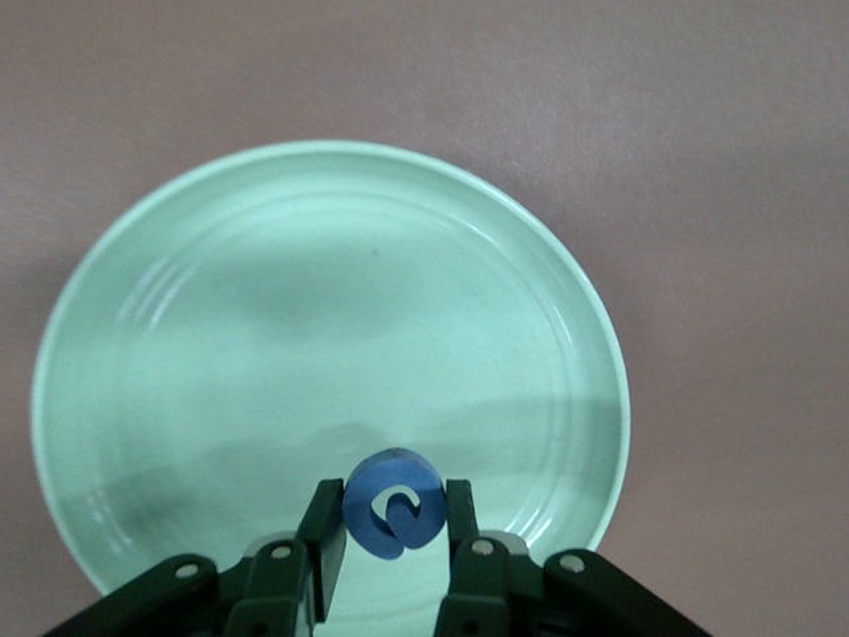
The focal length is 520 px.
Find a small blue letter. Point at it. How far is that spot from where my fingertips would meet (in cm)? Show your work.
Where the fingertips would meet: at (393, 507), depth ≈ 16.4 cm
Small blue letter: at (394, 515), depth ≈ 15.4 cm
Forward = object depth − fingertip depth = 15.4 − 16.4 = -1.0 cm
Right of the fingertips ≈ 0.1 cm
Down from the fingertips ≈ -0.1 cm
Straight-line distance = √(forward² + right² + down²) = √((-1.0)² + 0.1² + (-0.1)²) = 1.0 cm
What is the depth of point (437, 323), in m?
0.187
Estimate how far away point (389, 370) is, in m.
0.190
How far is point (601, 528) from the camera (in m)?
0.182
